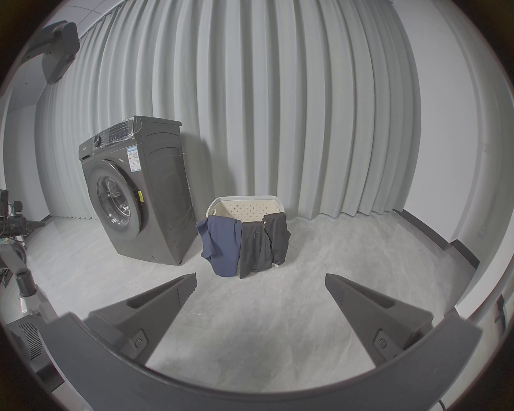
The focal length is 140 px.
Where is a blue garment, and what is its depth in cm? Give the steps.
Position in the image: (220, 233)
Edge pixels: (203, 245), (240, 247)
Size in the image = √((240 − 203)² + (247 − 245)²) = 37 px
Real size ≈ 17.3 cm
Distance from the camera = focal length × real size ÷ size in the image = 140 × 17.3 ÷ 37 = 65.5 cm
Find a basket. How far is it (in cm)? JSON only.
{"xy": [243, 207], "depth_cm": 87.0}
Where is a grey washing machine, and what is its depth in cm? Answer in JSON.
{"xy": [132, 163], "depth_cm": 47.4}
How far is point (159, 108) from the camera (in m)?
0.777
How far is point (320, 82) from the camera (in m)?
0.744
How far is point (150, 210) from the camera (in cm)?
57.6
